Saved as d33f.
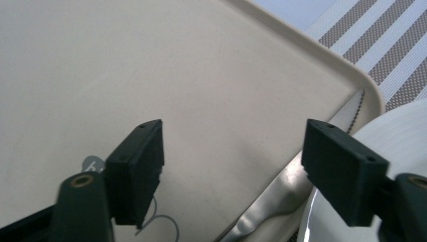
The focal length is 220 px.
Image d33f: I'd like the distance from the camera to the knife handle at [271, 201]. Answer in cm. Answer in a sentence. The camera is separated from the knife handle at [271, 201] by 13.5 cm.
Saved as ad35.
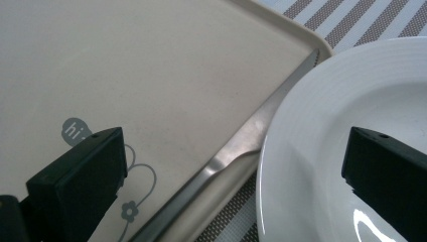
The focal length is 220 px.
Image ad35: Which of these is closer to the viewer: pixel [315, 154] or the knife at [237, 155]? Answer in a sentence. Checking pixel [315, 154] against the knife at [237, 155], the one with less depth is pixel [315, 154].
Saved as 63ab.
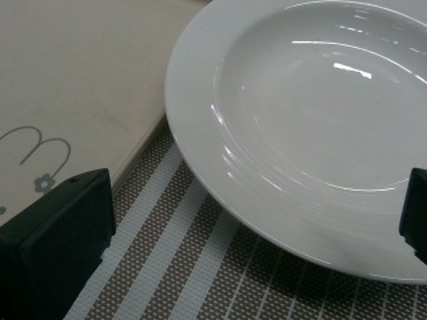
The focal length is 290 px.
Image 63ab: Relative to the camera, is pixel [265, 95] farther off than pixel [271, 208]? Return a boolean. True
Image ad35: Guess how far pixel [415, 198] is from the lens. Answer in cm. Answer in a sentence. Pixel [415, 198] lies at roughly 6.3 cm from the camera.
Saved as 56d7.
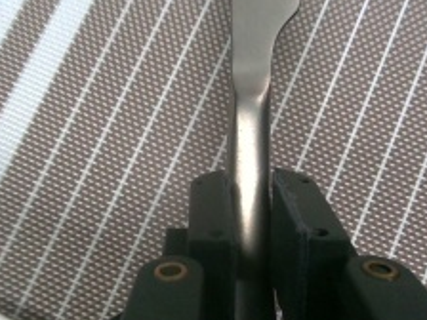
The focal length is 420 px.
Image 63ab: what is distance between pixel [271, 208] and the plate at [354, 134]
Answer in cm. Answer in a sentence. A string stretched from pixel [271, 208] to the plate at [354, 134] would measure 8.3 cm.
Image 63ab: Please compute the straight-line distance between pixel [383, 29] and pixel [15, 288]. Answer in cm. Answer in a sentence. The 3D distance between pixel [383, 29] and pixel [15, 288] comes to 23.9 cm.
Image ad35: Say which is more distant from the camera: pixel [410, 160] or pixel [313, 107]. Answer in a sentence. Looking at pixel [410, 160] and pixel [313, 107], the one further back is pixel [313, 107].
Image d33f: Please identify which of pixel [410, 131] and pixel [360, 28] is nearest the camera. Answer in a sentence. Comparing how far pixel [410, 131] and pixel [360, 28] are from the camera, the nearer is pixel [410, 131].
